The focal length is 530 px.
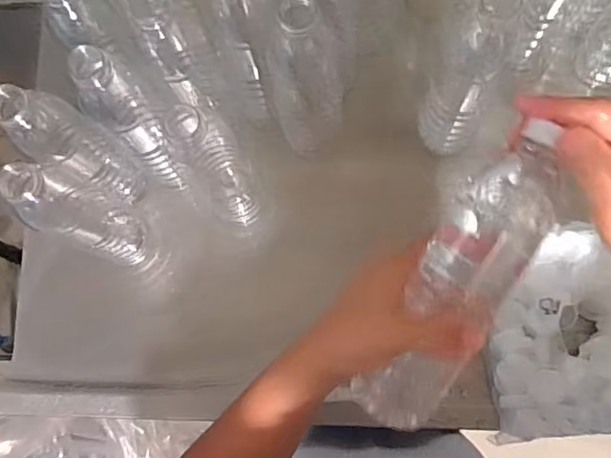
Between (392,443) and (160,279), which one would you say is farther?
(160,279)

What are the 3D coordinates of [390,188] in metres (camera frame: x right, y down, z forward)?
(0.104, -0.044, 0.662)

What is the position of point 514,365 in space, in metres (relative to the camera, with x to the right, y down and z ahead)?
(0.202, 0.135, 0.499)

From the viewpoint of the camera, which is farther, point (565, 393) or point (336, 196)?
point (336, 196)

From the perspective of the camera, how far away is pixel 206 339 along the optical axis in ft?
1.90

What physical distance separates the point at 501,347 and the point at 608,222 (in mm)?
237

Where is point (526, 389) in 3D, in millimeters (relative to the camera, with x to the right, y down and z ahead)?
(212, 156, 491)

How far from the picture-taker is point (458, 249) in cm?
32.6

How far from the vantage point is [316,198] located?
2.116 feet

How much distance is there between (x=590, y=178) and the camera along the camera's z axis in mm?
300

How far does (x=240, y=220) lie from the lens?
0.62 meters

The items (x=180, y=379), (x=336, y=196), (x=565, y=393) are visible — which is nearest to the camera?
(x=565, y=393)

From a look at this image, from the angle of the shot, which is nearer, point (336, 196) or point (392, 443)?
point (392, 443)

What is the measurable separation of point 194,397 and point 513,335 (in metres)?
0.34

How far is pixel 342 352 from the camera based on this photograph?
0.34m

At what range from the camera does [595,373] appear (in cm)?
48.4

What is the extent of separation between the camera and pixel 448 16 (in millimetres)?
632

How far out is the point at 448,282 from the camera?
1.081 ft

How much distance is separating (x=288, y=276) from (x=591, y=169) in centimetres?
37.7

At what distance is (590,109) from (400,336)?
161 millimetres

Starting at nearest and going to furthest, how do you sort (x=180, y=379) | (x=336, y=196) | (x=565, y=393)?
1. (x=565, y=393)
2. (x=180, y=379)
3. (x=336, y=196)

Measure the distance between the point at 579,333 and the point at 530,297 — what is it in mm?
69

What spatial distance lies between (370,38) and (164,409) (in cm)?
44.8
